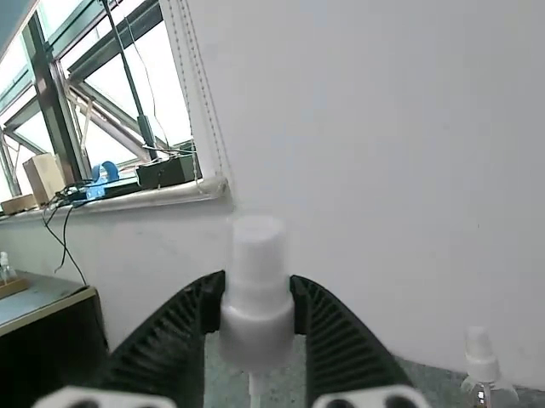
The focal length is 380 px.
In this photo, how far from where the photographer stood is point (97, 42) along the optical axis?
3.052ft

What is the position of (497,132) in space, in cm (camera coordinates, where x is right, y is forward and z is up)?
(23.6, 41.7, 7.9)

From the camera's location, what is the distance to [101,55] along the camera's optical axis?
94.8 centimetres

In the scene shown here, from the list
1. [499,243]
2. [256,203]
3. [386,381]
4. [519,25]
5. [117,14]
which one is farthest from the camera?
[117,14]

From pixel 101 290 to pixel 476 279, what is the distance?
1.099m

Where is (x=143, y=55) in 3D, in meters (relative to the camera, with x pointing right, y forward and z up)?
(-0.315, 0.885, 0.344)

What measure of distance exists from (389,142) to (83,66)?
2.854 ft

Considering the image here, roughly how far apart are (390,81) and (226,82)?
263mm

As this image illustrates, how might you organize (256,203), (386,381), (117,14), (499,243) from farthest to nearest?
(117,14) > (256,203) > (499,243) > (386,381)

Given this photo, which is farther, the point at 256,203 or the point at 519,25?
the point at 256,203

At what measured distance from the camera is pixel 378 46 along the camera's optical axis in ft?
1.487

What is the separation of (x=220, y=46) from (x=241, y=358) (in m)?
0.548

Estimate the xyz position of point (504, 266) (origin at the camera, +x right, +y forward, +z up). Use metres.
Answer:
(0.273, 0.469, -0.075)

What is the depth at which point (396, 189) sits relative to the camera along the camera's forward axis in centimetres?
52.2

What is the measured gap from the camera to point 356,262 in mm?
605

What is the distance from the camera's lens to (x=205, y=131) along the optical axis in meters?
0.675

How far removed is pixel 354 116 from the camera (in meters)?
0.511

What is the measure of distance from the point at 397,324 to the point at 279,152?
1.052 ft

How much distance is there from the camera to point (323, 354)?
91 millimetres

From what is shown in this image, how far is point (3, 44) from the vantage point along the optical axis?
34.17 inches

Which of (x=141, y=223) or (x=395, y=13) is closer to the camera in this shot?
(x=395, y=13)

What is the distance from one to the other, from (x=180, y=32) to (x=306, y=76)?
0.225 meters

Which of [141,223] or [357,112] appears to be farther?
[141,223]
